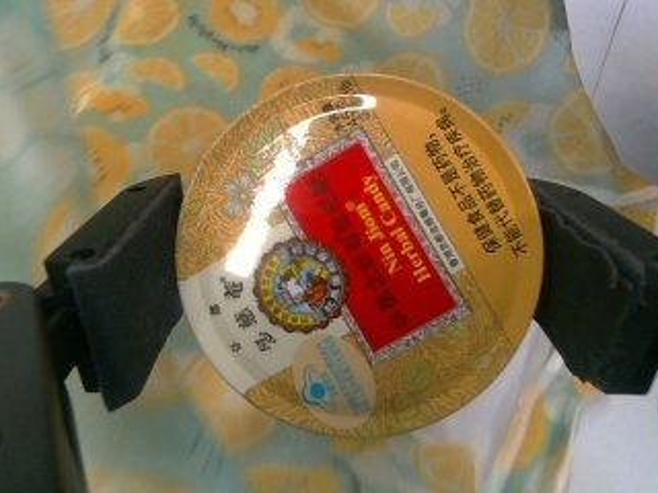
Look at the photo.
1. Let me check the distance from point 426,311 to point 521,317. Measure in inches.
0.6 inches.
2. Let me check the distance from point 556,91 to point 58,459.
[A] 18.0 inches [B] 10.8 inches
[B] 10.8 inches
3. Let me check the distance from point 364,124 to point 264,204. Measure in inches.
0.9 inches.
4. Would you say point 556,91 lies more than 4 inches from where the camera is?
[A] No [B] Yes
[B] Yes
